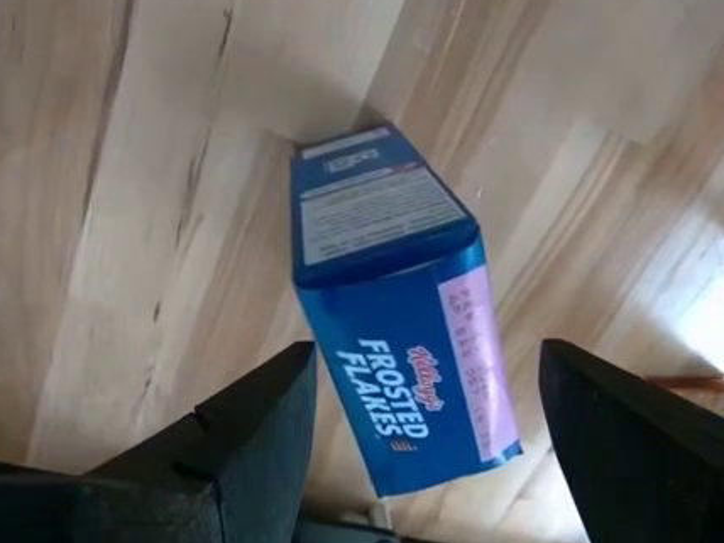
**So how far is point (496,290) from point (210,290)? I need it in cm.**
Just about 13.5 centimetres.

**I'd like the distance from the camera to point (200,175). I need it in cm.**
The camera is 22.9 centimetres from point (200,175).

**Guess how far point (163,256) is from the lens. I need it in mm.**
Looks like 242 millimetres.

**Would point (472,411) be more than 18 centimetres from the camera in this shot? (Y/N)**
N

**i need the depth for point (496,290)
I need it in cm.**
I'd estimate 26.7 centimetres.

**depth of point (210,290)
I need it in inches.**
I'd say 9.9 inches.

